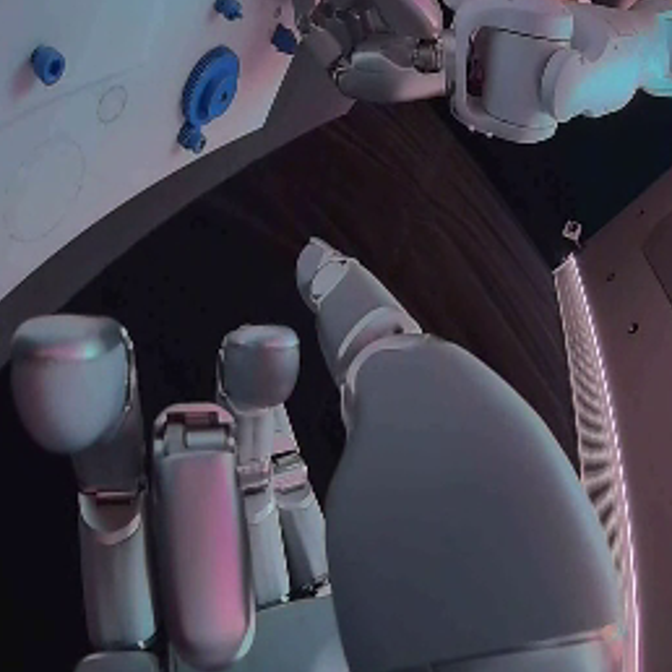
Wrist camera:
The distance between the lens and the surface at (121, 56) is 0.5 ft.
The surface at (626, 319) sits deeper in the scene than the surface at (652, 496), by 2.1 ft.
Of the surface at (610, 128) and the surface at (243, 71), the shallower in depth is the surface at (243, 71).
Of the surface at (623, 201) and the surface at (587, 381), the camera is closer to the surface at (587, 381).
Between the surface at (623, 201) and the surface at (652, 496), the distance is 6.6 ft.
